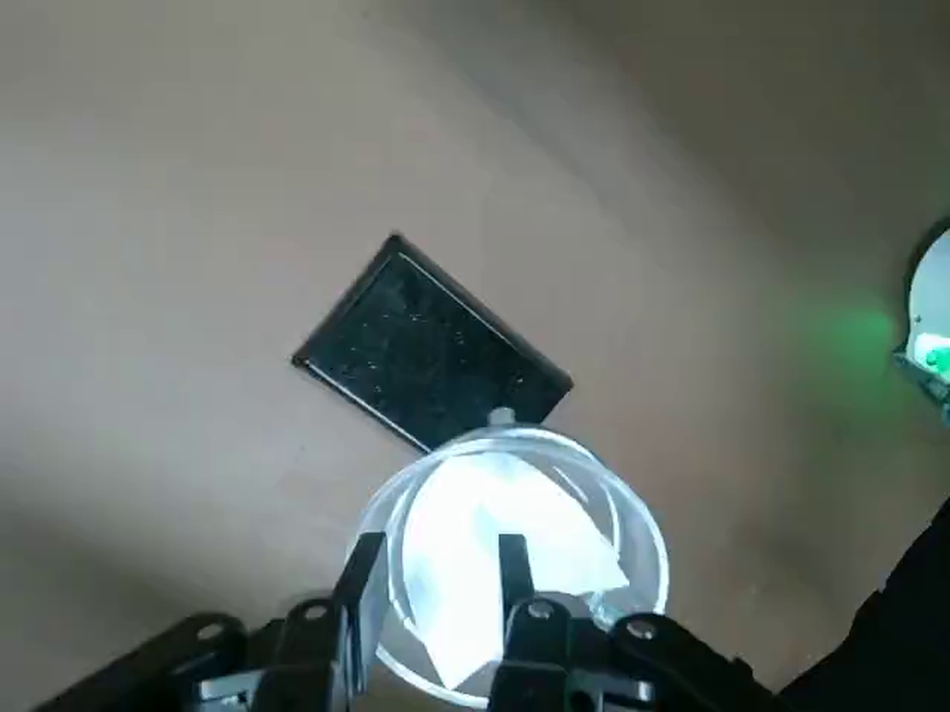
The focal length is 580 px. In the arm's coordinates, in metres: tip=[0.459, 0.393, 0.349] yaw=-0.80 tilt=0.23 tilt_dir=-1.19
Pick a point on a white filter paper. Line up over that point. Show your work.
White filter paper: pixel (477, 536)
Spot straight below the gripper: (435, 525)
Gap right in the picture ≈ 0.012 m
Gap up in the picture ≈ -0.003 m
Picture right, in the arm's axes = (cos(yaw), sin(yaw)) = (cos(-0.80), sin(-0.80)) = (0.697, -0.717)
Picture up, in the arm's axes = (-sin(yaw), cos(yaw)) = (0.717, 0.697)
Move = gap right × picture right + gap up × picture up = 0.012 × (0.697, -0.717) + (-0.003) × (0.717, 0.697) = (0.006, -0.011) m
Target = tip + move = (0.459, 0.393) + (0.006, -0.011) = (0.465, 0.382) m
Length of the move = √(0.006² + (-0.011)²) = 0.013 m
Lined up before moving (within 0.02 m)? 0.013 < 0.02, so yes
